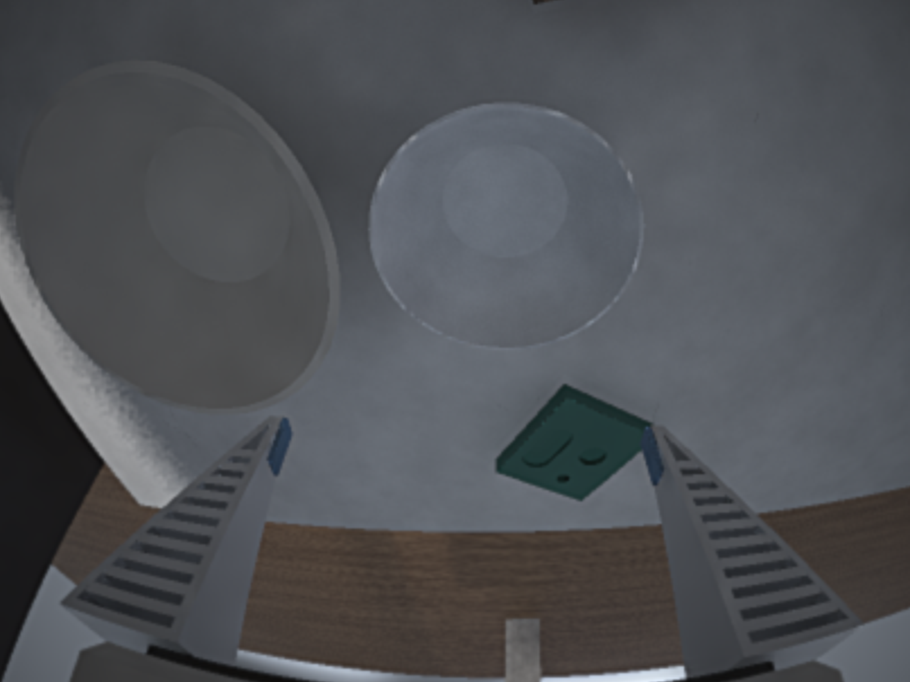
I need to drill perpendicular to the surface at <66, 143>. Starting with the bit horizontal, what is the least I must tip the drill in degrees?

32

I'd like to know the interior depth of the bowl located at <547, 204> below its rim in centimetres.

4

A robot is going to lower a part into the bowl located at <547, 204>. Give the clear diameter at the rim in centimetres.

10

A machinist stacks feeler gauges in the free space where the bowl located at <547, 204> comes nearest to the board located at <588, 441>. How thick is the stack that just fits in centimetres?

8

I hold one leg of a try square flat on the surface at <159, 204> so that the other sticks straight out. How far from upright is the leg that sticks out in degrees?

0

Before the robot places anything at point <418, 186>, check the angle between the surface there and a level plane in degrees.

53

